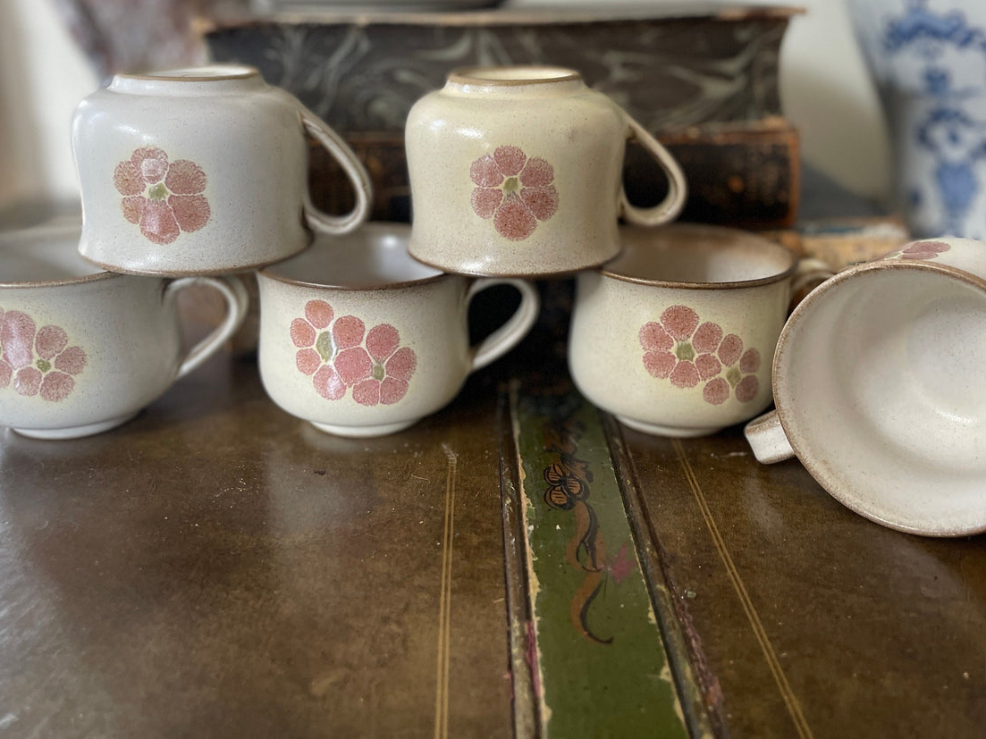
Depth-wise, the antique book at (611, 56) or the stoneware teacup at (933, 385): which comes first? the stoneware teacup
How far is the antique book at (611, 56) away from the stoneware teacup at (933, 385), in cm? 18.4 cm
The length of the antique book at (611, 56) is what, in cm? 23.9 cm
